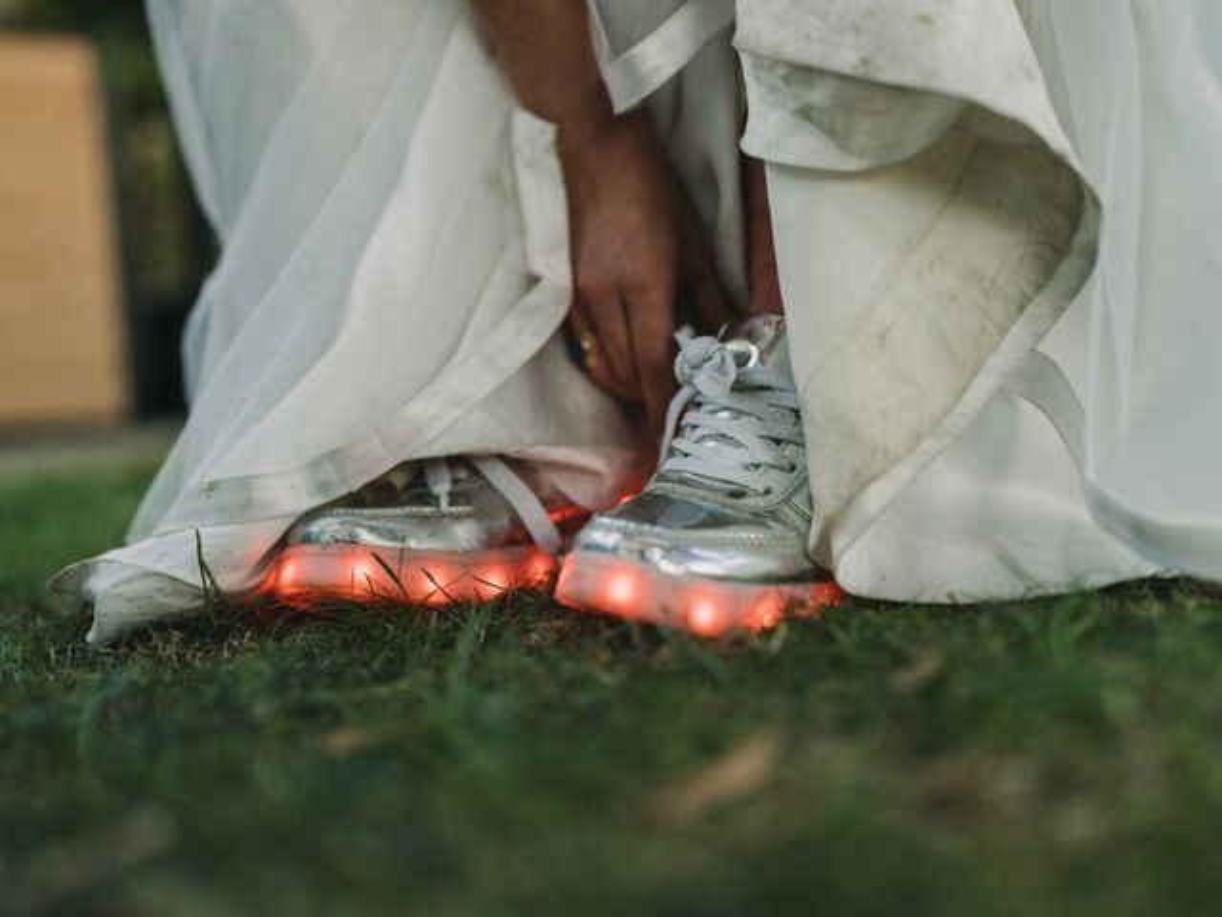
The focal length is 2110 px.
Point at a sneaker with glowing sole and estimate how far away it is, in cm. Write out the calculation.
Position in the image: (426, 539)
Edges: (273, 570), (587, 512)
Size in pixels = √((587 − 273)² + (570 − 512)²) = 319 px
Actual size ≈ 14.9 cm
Depth = focal length × actual size / size in pixels = 2110 × 14.9 / 319 = 98.6 cm
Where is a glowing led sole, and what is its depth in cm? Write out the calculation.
Position in the image: (405, 575)
Edges: (272, 575), (554, 568)
Size in pixels = √((554 − 272)² + (575 − 568)²) = 282 px
Actual size ≈ 13.1 cm
Depth = focal length × actual size / size in pixels = 2110 × 13.1 / 282 = 98.0 cm
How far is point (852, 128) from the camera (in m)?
0.881
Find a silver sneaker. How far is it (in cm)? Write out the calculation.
Position in the image: (713, 503)
Edges: (667, 621), (781, 319)
Size in pixels = √((781 − 667)² + (621 − 319)²) = 323 px
Actual size ≈ 14.0 cm
Depth = focal length × actual size / size in pixels = 2110 × 14.0 / 323 = 91.5 cm
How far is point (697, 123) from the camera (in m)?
1.062
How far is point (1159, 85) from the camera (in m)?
0.967
